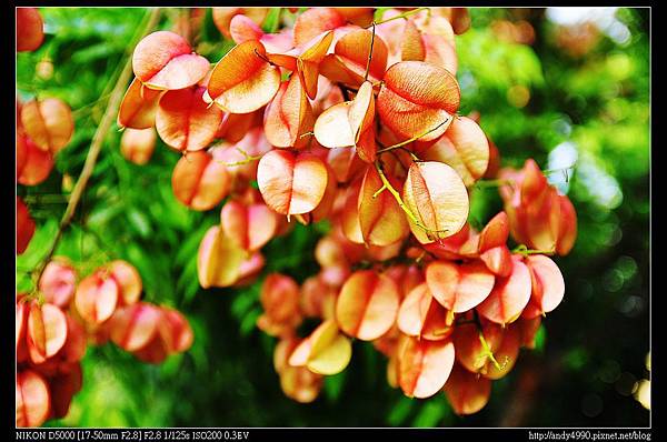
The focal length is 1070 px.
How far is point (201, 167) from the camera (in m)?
0.66
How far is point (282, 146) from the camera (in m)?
0.56
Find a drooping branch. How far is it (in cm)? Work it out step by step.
Position in the image: (97, 141)
Edge pixels: (37, 279), (157, 8)
Span in pixels = √((157 - 37)² + (279 - 8)²) = 296 px
Real span ≈ 20.0 cm
Distance = focal length × real span / span in pixels = 1070 × 20.0 / 296 = 72.3 cm
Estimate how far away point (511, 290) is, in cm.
56.9
